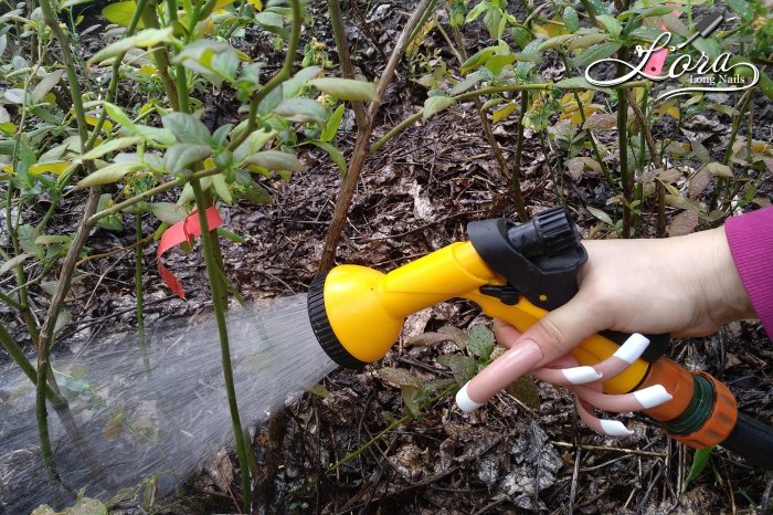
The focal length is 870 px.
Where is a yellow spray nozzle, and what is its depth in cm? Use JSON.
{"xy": [470, 275], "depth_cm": 46.7}
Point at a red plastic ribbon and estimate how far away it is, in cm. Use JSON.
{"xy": [179, 238], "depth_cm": 47.8}
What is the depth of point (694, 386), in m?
0.502
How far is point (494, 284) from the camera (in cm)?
47.4
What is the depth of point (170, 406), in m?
0.635
